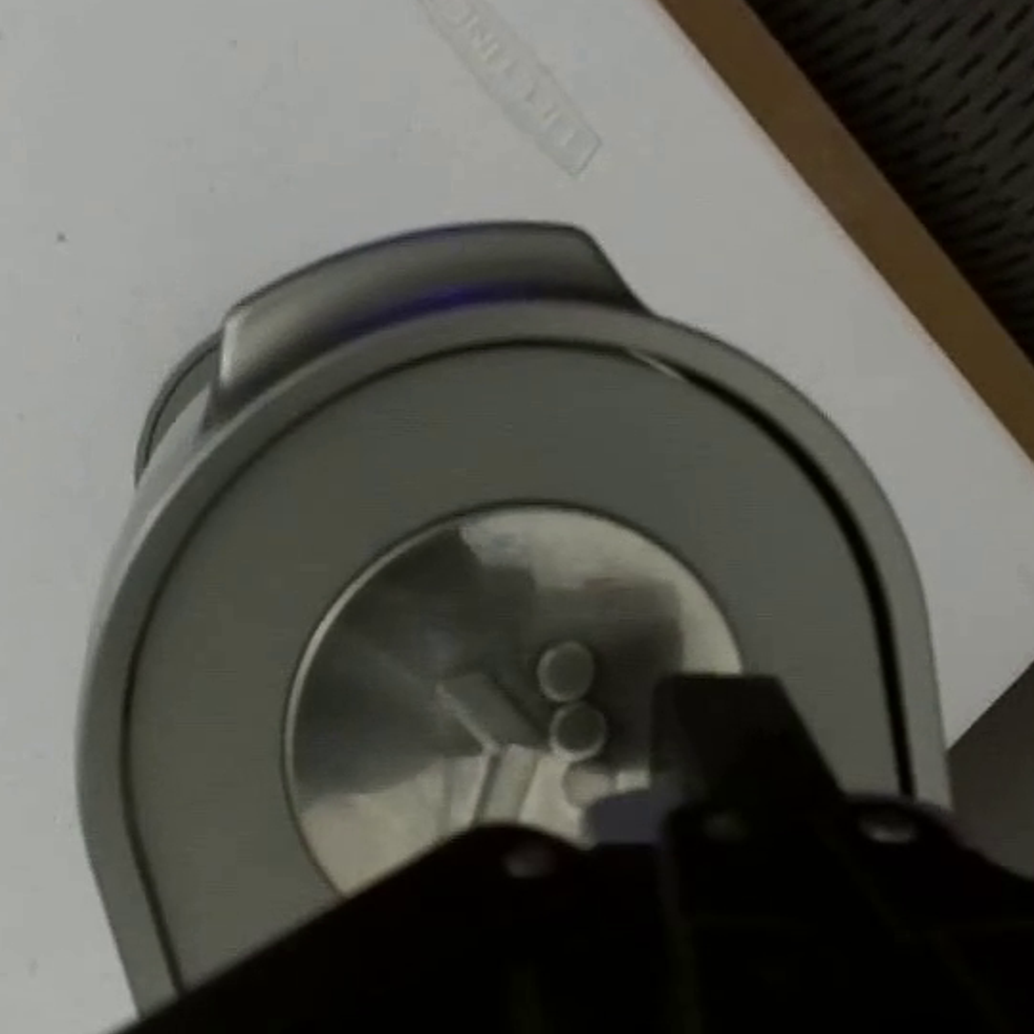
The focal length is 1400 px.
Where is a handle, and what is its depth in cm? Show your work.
Location: (316, 306)
Edges: (220, 350), (599, 250)
Size in pixels = sqrt((599 - 220)^2 + (350 - 250)^2) = 392 px
Real size: about 5.0 cm
Depth = focal length * real size / size in pixels = 1400 * 5.0 / 392 = 17.9 cm
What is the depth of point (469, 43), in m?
0.461
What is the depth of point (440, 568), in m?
0.179
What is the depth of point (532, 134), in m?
0.472
